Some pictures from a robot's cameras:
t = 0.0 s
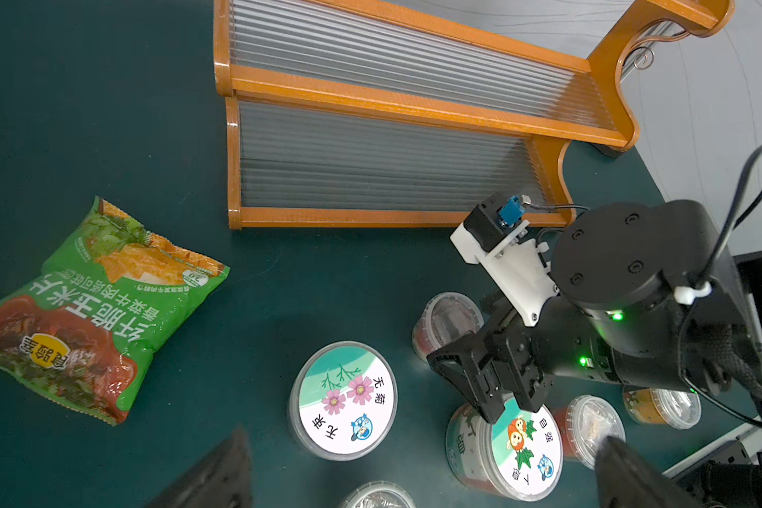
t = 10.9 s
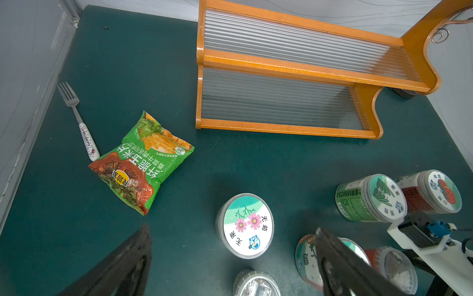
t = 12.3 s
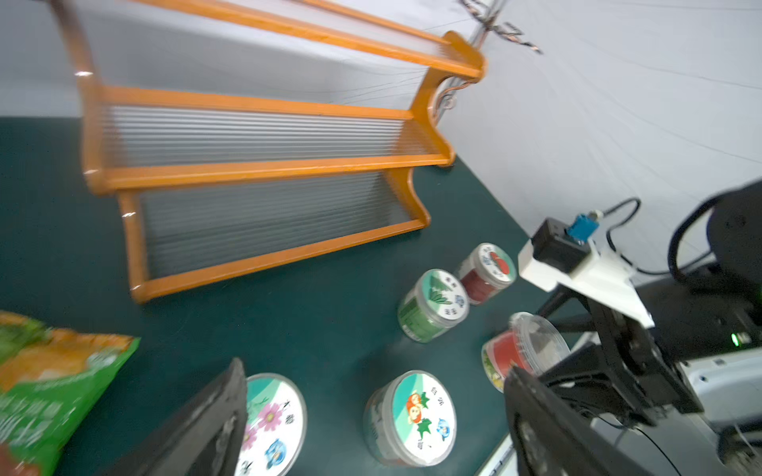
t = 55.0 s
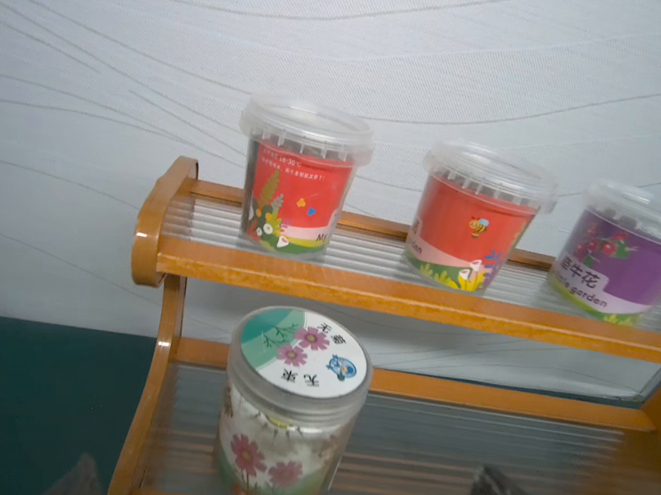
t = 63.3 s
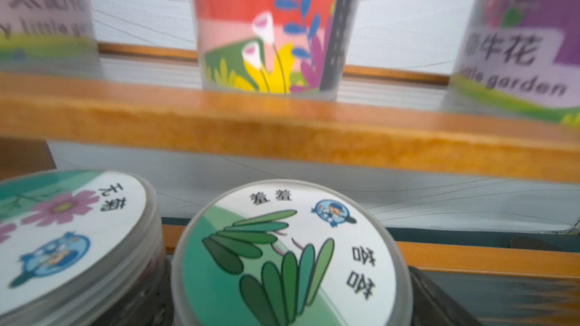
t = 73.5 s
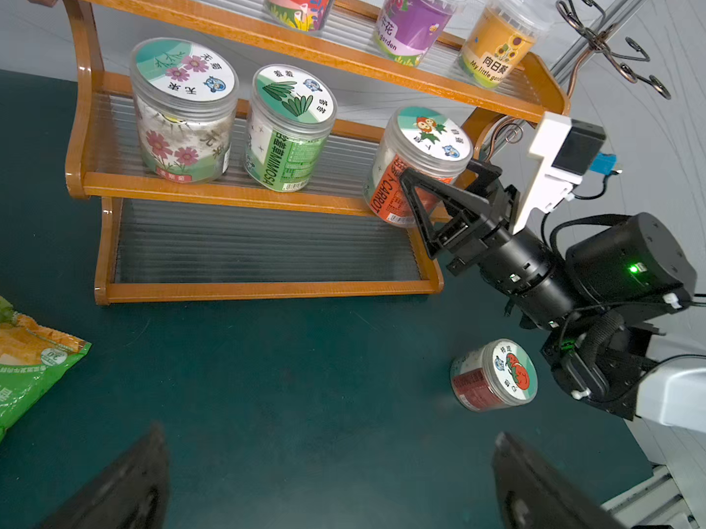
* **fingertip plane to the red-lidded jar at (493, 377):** 27 cm
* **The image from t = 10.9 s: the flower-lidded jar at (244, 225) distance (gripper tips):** 16 cm
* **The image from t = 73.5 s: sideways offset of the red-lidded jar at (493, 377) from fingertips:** right 22 cm
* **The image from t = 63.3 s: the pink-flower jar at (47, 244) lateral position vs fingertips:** left 8 cm
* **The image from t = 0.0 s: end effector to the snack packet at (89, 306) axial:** 16 cm
